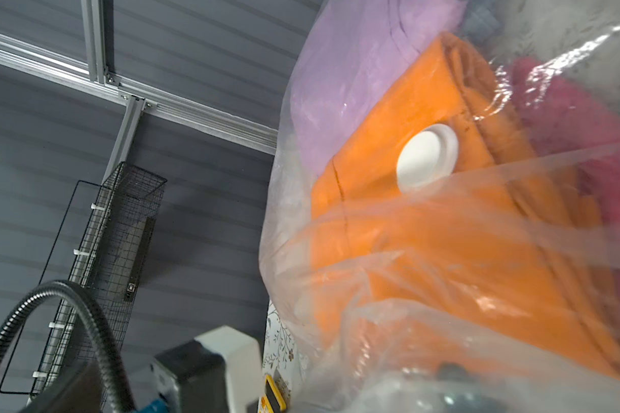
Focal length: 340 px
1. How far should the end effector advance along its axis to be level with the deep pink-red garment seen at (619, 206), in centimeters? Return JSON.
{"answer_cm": 10.5}
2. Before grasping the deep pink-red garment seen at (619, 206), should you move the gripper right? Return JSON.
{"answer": true}
